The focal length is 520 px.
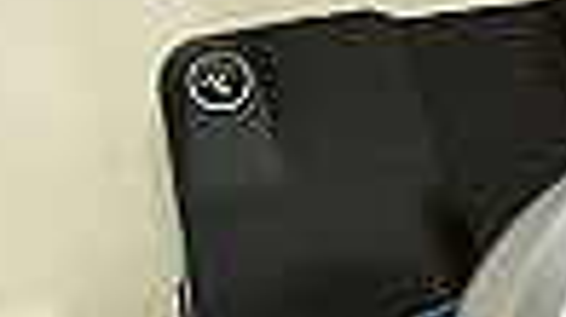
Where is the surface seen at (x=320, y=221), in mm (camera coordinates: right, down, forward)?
(31, 52, 429)

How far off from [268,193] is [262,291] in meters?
0.081

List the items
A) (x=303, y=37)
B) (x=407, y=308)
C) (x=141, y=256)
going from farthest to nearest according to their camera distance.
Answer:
(x=141, y=256)
(x=303, y=37)
(x=407, y=308)

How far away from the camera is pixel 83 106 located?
78.1 centimetres

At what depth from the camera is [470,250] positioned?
410mm

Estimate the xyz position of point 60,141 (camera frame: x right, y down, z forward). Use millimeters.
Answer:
(-300, -23, 766)

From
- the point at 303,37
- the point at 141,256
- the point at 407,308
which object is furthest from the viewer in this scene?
the point at 141,256

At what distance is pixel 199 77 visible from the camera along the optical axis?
1.514 feet

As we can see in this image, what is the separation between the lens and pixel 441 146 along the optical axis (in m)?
0.485

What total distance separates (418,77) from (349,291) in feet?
0.763

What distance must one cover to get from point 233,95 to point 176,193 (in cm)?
9.6

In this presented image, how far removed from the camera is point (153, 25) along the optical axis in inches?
30.05

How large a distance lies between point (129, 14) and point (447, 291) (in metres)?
0.593

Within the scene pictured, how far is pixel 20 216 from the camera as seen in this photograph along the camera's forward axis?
0.718m

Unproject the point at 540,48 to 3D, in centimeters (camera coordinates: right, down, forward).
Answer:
(27.2, -11.7, 53.0)

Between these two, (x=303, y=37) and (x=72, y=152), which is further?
(x=72, y=152)

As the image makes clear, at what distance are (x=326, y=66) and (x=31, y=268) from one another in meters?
0.493

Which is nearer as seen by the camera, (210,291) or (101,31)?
(210,291)

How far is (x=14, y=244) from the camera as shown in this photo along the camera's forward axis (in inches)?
28.74

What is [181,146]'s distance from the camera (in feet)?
1.487

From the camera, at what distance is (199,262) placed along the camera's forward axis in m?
0.422

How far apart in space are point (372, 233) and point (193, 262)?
0.144m

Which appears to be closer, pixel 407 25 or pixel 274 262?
pixel 274 262
